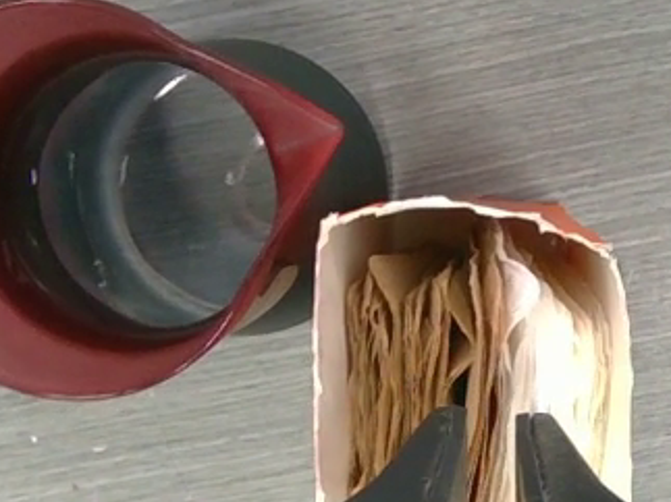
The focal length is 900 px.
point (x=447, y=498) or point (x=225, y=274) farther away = Point (x=225, y=274)
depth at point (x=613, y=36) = 27.7 cm
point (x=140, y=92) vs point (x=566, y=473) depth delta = 19.3 cm
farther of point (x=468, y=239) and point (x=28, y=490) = Point (x=28, y=490)
